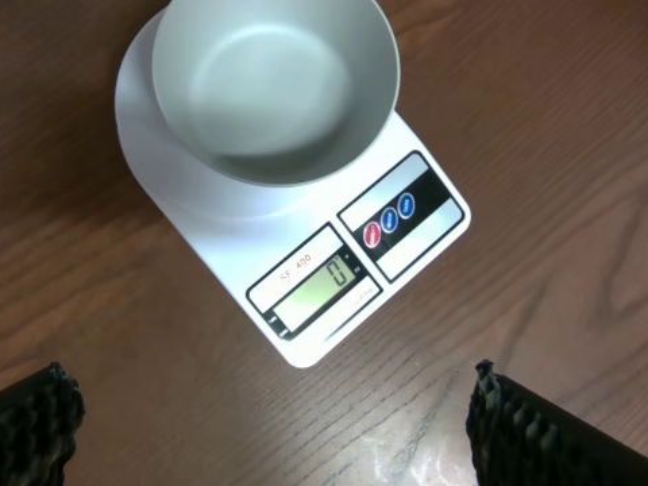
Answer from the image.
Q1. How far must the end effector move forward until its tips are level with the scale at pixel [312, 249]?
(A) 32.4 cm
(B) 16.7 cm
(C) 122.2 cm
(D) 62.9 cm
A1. B

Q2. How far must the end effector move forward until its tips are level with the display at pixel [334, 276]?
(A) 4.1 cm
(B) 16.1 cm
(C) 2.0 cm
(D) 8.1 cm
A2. B

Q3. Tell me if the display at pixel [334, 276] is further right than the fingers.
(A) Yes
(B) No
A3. A

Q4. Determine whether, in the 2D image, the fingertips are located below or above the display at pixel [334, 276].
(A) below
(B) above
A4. A

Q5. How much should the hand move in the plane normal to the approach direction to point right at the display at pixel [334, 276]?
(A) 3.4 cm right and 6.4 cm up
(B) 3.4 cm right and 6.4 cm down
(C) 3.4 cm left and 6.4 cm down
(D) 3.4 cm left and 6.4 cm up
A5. B

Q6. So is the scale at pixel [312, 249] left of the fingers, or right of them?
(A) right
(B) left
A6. A

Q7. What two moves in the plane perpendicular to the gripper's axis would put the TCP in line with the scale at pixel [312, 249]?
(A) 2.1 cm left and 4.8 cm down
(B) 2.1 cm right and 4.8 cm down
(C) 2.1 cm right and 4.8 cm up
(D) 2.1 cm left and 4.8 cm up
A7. B

